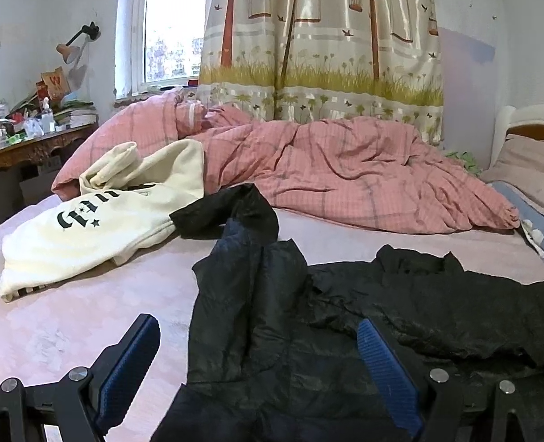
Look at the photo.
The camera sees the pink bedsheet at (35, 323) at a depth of 245 millimetres.
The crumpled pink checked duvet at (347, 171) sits 704 millimetres from the camera.
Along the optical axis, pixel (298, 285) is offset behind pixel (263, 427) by 160 millimetres.
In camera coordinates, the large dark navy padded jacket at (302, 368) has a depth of 229 millimetres.
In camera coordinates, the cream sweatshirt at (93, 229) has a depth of 403 millimetres.
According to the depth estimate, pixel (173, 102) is 647 millimetres from the camera.
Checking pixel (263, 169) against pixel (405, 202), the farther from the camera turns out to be pixel (263, 169).
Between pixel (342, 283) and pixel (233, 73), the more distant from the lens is pixel (233, 73).
